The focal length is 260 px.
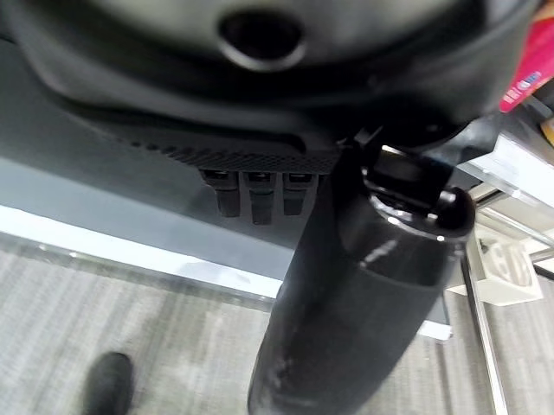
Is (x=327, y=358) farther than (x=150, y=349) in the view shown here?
No

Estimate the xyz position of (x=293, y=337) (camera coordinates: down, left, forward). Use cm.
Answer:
(3.6, -0.1, 7.8)

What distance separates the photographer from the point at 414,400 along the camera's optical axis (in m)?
0.687

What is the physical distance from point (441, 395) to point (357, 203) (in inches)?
36.24

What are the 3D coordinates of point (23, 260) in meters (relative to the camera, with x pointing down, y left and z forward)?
(0.076, 0.473, 0.465)

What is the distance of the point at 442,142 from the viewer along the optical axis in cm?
6.3

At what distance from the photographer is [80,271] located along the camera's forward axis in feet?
1.621

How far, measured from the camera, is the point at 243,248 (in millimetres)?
477

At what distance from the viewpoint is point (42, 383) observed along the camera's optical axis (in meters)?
0.419

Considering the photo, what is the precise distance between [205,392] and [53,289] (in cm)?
33.4

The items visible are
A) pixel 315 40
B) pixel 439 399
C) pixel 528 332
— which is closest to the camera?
pixel 315 40

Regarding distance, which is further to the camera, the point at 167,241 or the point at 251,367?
the point at 251,367

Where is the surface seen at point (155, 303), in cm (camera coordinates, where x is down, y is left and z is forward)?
(17.1, 26.5, 52.2)

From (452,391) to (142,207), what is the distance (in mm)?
921

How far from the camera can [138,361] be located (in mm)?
480

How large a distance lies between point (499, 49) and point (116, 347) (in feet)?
2.011

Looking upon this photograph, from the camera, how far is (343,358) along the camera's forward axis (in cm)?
7.3

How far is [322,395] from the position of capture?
83mm

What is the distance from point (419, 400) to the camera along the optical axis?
2.272 feet

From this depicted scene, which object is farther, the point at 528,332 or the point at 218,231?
the point at 528,332

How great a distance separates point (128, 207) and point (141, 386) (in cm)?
32.3

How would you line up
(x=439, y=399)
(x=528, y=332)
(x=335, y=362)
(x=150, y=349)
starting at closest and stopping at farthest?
(x=335, y=362) < (x=150, y=349) < (x=439, y=399) < (x=528, y=332)

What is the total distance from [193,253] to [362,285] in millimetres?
421
